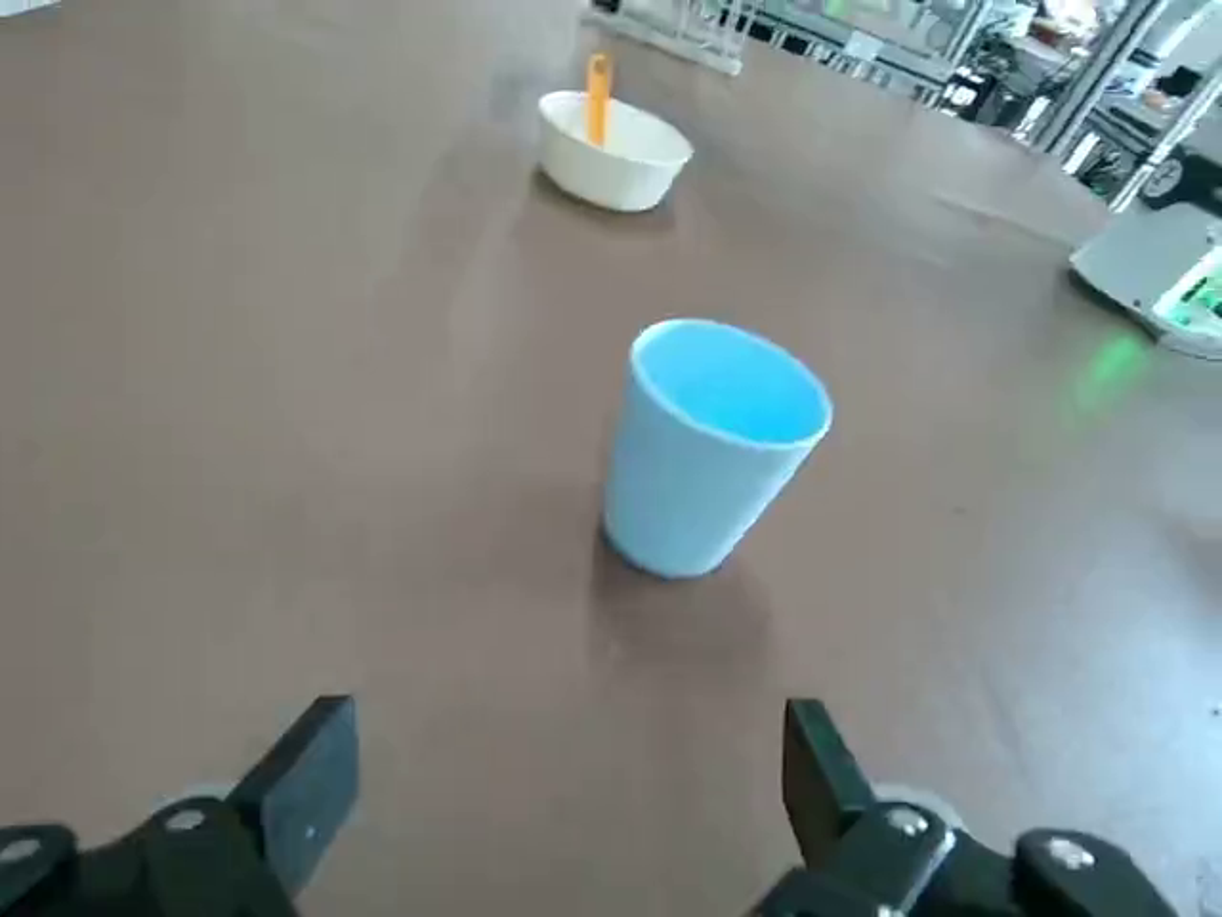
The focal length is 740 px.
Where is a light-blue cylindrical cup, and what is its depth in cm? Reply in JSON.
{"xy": [697, 478], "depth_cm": 26.0}
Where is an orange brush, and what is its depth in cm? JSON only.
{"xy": [600, 65], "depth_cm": 58.7}
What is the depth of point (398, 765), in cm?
22.3
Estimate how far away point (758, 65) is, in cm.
110.9
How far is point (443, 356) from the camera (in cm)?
37.1
